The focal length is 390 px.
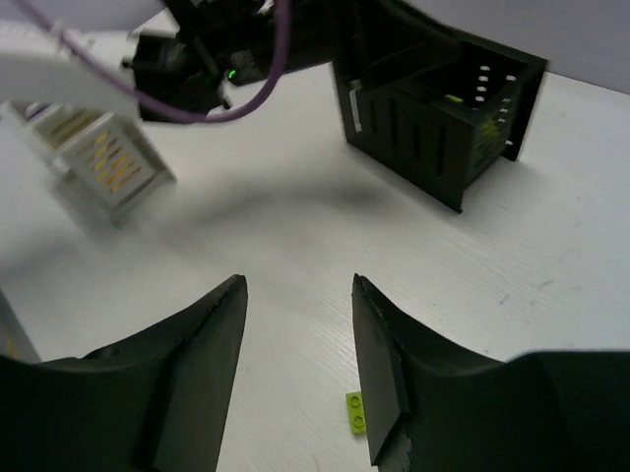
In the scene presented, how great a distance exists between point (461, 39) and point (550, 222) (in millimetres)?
211

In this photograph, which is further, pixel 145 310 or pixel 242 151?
pixel 242 151

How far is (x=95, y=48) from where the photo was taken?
32.9cm

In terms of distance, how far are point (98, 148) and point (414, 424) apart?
0.506 m

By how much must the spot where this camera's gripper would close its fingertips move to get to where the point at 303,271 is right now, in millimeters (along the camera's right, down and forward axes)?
(-7, 17, 283)

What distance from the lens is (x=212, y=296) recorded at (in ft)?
0.392

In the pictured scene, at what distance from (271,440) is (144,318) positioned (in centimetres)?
20.7

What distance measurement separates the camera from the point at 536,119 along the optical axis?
0.481m

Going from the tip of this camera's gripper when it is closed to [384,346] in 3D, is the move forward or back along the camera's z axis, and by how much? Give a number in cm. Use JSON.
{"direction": "back", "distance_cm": 6.6}

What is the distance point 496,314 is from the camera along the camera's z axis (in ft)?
1.198

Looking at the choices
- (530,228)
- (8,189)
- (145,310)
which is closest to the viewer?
(530,228)

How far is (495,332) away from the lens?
0.356m

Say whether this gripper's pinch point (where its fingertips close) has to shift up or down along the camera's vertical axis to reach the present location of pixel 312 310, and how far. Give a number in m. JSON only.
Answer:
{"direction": "down", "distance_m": 0.055}

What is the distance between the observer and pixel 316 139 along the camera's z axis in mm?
542

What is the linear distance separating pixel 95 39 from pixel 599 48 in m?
0.552

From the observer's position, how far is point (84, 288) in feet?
1.591

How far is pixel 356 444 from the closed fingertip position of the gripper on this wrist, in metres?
0.244

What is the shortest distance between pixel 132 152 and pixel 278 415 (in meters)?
0.370

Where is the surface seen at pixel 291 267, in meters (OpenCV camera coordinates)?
(-0.027, 0.030, 0.439)

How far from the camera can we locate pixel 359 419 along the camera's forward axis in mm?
334

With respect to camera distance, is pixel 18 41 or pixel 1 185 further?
pixel 1 185

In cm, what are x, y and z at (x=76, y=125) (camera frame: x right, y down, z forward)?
(-31.2, -15.2, 49.7)

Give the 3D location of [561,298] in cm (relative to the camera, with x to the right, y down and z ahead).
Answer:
(23.2, 5.3, 36.0)

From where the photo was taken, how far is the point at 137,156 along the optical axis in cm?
50.3

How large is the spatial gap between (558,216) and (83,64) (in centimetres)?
47.9

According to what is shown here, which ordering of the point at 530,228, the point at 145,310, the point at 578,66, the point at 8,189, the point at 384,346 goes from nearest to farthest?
1. the point at 384,346
2. the point at 530,228
3. the point at 145,310
4. the point at 578,66
5. the point at 8,189
